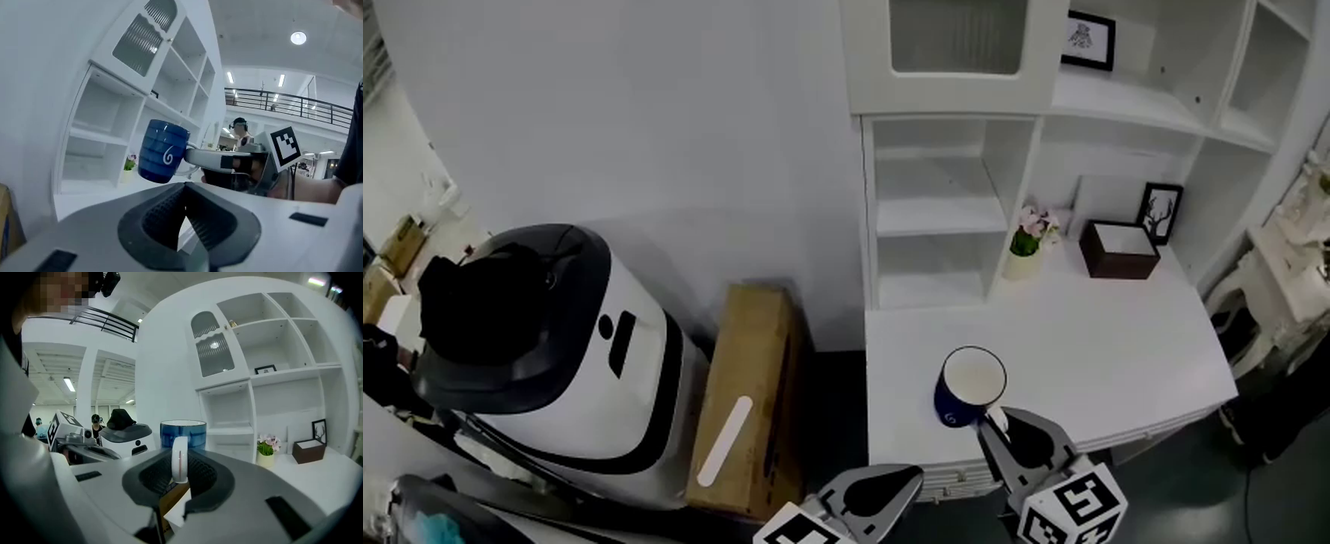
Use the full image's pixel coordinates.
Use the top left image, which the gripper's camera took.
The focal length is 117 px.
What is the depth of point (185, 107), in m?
0.91
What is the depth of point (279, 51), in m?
3.60
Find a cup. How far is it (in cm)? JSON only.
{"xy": [162, 151], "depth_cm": 17.3}
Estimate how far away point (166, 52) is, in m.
0.57
